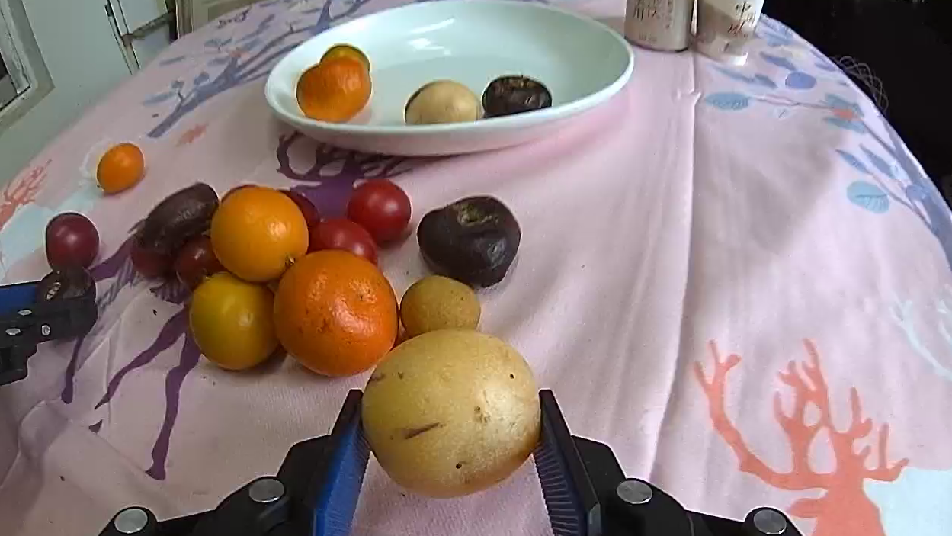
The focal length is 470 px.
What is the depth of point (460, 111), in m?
0.236
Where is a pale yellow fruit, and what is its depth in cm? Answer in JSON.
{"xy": [451, 402], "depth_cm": 9.8}
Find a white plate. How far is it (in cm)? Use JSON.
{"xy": [472, 41], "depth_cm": 36.9}
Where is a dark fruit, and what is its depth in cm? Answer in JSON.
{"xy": [469, 241], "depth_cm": 18.8}
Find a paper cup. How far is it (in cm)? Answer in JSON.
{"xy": [726, 14], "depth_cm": 30.8}
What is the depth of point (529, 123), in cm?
21.9
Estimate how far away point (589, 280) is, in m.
0.192
